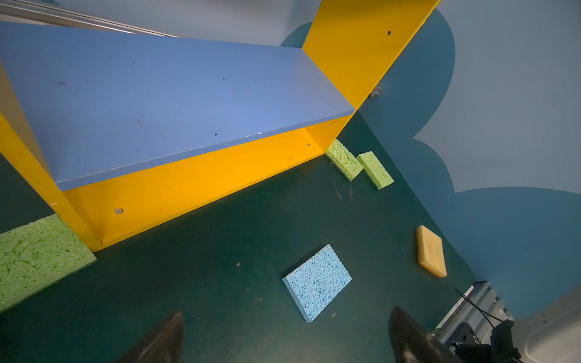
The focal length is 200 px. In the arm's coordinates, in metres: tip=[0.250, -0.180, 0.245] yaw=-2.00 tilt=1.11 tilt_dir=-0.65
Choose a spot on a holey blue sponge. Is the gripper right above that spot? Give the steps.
Holey blue sponge: at (317, 280)
Going straight down, the gripper lands at: (212, 337)
Offset right in the image ≈ 0.161 m
Offset up in the image ≈ 0.079 m
Image right, in the arm's axes = (cos(yaw), sin(yaw)) = (cos(-2.00), sin(-2.00)) = (-0.416, -0.909)
Image up, in the arm's axes = (-sin(yaw), cos(yaw)) = (0.909, -0.416)
Move = offset right * image right + offset up * image up = 0.161 * (-0.416, -0.909) + 0.079 * (0.909, -0.416) = (0.005, -0.179) m
Target = tip + move = (0.250, -0.180) + (0.005, -0.179) = (0.255, -0.359) m
Length of the move = sqrt(0.005^2 + (-0.179)^2) = 0.179 m
Lined up (within 0.02 m)? 0.179 >= 0.02, so no
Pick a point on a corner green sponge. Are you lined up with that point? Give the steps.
Corner green sponge: at (55, 250)
Going straight down, the gripper lands at: (212, 337)
Offset right in the image ≈ -0.193 m
Offset up in the image ≈ 0.078 m
Image right, in the arm's axes = (cos(yaw), sin(yaw)) = (cos(-2.00), sin(-2.00)) = (-0.416, -0.909)
Image up, in the arm's axes = (-sin(yaw), cos(yaw)) = (0.909, -0.416)
Move = offset right * image right + offset up * image up = -0.193 * (-0.416, -0.909) + 0.078 * (0.909, -0.416) = (0.151, 0.143) m
Target = tip + move = (0.250, -0.180) + (0.151, 0.143) = (0.401, -0.037) m
Length of the move = sqrt(0.151^2 + 0.143^2) = 0.208 m
Lined up (within 0.02 m)? 0.208 >= 0.02, so no
